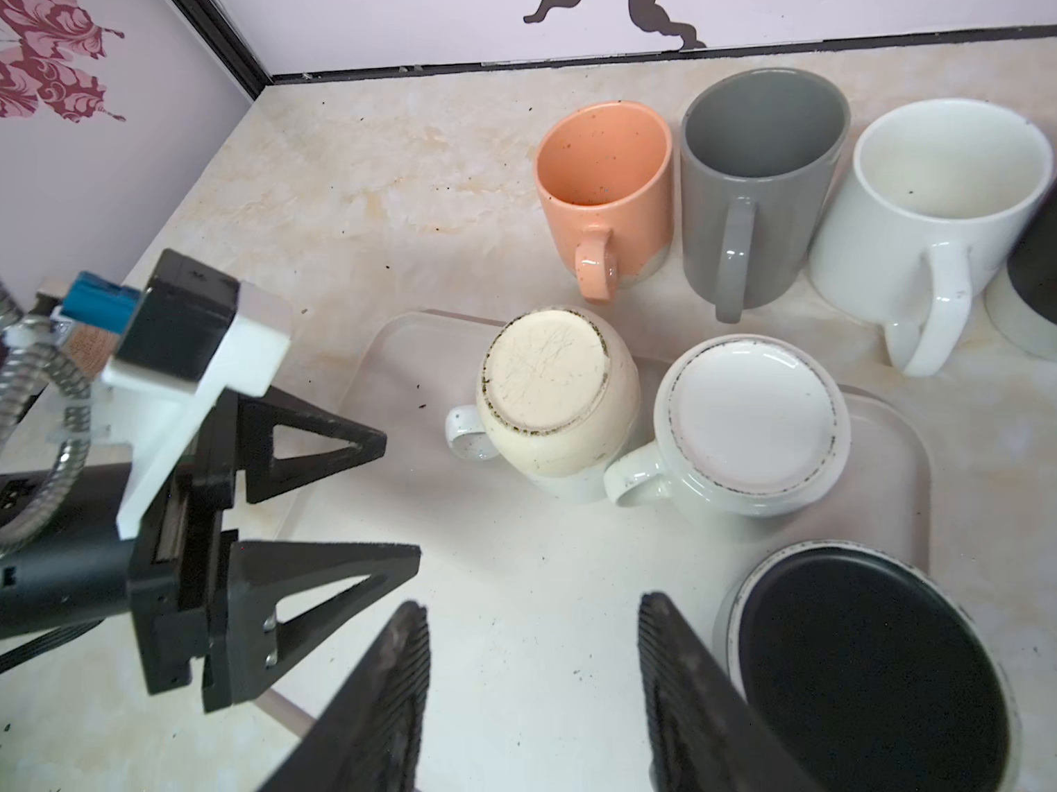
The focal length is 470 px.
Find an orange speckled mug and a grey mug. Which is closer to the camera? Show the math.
Orange speckled mug: pixel (602, 155), depth ≈ 33.9 cm
Grey mug: pixel (765, 125), depth ≈ 27.6 cm
Compare the depths: 27.6 < 33.9
Closer to the camera: grey mug
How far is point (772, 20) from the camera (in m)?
0.438
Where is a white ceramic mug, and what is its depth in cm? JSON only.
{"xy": [945, 183], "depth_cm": 26.7}
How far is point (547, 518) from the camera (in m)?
0.296
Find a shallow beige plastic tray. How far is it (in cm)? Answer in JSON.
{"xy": [538, 571], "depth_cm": 28.4}
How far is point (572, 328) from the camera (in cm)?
24.1
